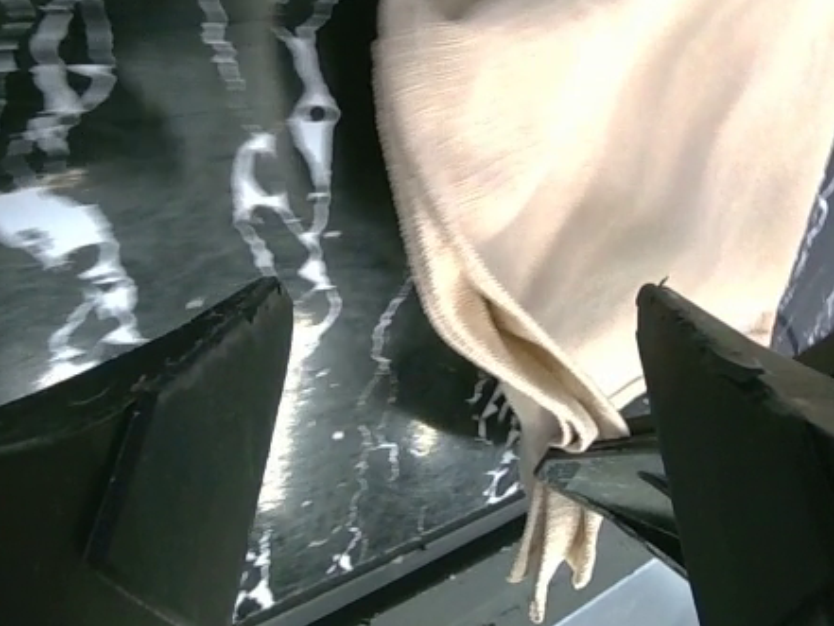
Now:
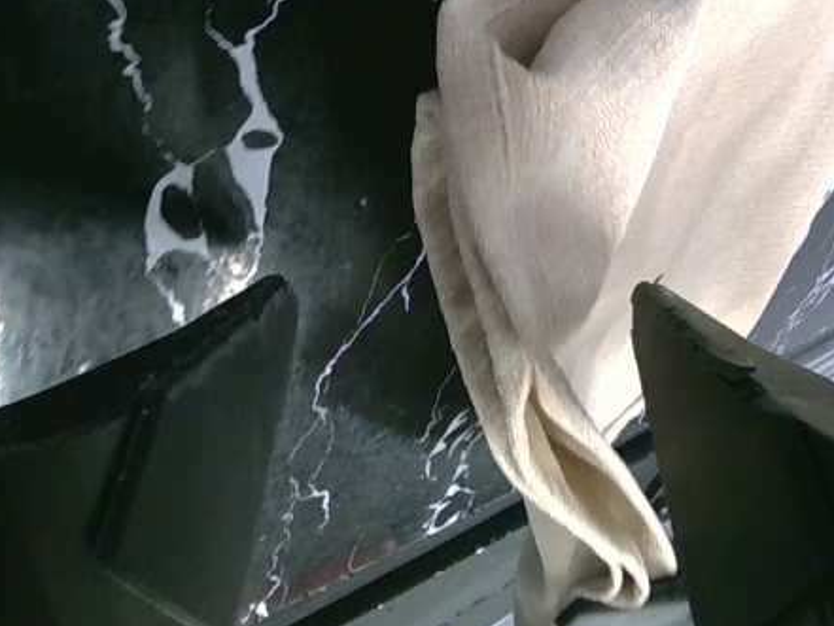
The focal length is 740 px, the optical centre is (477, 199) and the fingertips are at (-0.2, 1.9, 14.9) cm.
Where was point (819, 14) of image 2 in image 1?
out of view
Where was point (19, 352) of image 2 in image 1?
[153, 287]
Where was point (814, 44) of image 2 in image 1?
[781, 19]
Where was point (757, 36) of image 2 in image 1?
[721, 17]
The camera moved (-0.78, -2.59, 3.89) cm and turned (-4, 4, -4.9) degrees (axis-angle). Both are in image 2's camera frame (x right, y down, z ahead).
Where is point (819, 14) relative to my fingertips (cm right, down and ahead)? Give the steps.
Match in image 1: out of view, so can't triangulate
Depth by eye ≈ 23.0 cm
Right of the camera = (x − centre x) × depth ÷ focal length = (819 − 477) × 23.0 ÷ 740 = 10.6 cm
Down from the camera = (y − centre y) × depth ÷ focal length = (14 − 199) × 23.0 ÷ 740 = -5.8 cm
Offset = (right, down, depth) − fingertips = (10.6, -5.8, 23.0) − (-0.2, 1.9, 14.9) = (10.8, -7.7, 8.1) cm
Between the fingers? no
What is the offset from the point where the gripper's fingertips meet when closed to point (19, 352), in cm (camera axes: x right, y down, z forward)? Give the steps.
Match in image 1: (153, 287)
Lens distortion: small
With the camera's turn undone = (153, 287) rotated by (4, -4, 4.9) degrees = (87, 206)
Parallax in y = 206 − 352 = -146 px
Pixels from centre = 206 − 199 = 7 px
Depth = (focal length × move down − pixels from centre × move ahead) ÷ parallax = (740 × (-2.59) − 7 × 3.89) ÷ (-146) = (-1916.6 − 27.23) ÷ (-146) = -1943.83 ÷ (-146) = 13.3 cm
Right of the camera = (x − centre x) × depth ÷ focal length = (19 − 477) × 13.3 ÷ 740 = -8.2 cm
Down from the camera = (y − centre y) × depth ÷ focal length = (352 − 199) × 13.3 ÷ 740 = 2.7 cm
Offset = (right, down, depth) − fingertips = (-8.2, 2.7, 13.3) − (-0.2, 1.9, 14.9) = (-8.0, 0.8, -1.6) cm
Between the fingers? no
